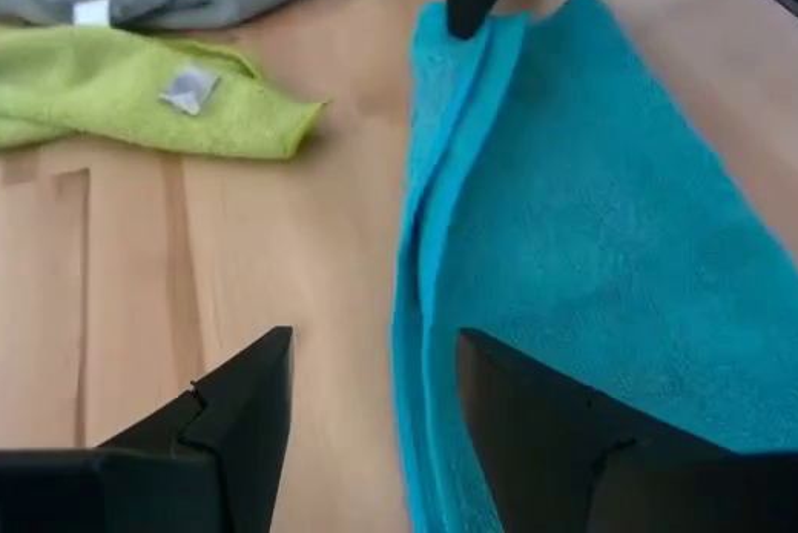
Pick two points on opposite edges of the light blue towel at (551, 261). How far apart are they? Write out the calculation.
Physical size ≈ 14.1 cm
Edge pixels: (398, 272), (776, 245)
Size in pixels = sqrt((776 - 398)^2 + (272 - 245)^2) = 379 px
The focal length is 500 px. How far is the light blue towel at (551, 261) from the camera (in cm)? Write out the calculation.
Depth = focal length * physical size / size in pixels = 500 * 14.1 / 379 = 18.6 cm
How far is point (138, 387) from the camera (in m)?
0.17
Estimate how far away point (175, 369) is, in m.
0.18
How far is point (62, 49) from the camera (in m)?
0.24
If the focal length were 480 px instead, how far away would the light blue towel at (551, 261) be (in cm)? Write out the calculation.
Depth = focal length * physical size / size in pixels = 480 * 14.1 / 379 = 17.9 cm
